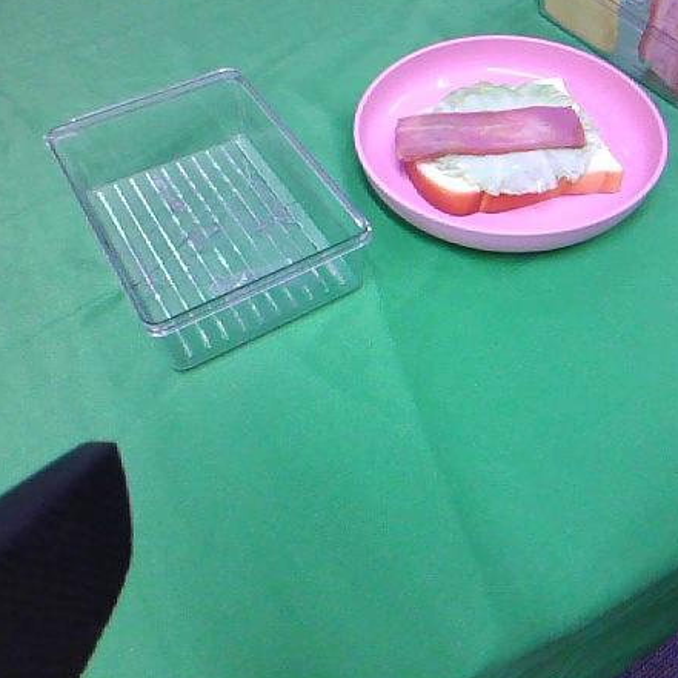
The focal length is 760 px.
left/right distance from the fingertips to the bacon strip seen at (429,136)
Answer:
1.9 cm right
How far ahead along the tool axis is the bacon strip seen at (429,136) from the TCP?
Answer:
~40.9 cm
